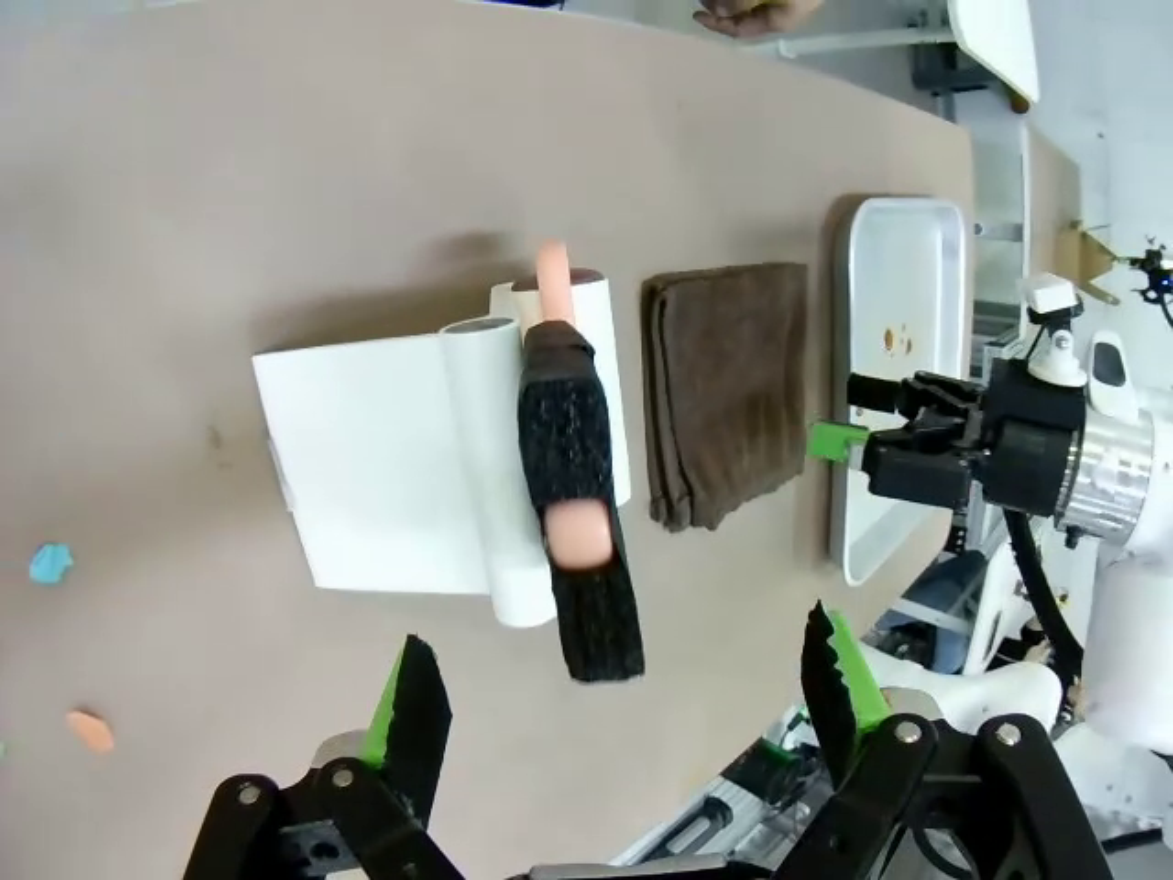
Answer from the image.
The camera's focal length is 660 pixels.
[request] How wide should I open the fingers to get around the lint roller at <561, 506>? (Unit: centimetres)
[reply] 2.0 centimetres
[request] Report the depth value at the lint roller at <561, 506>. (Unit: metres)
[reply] 0.152 metres
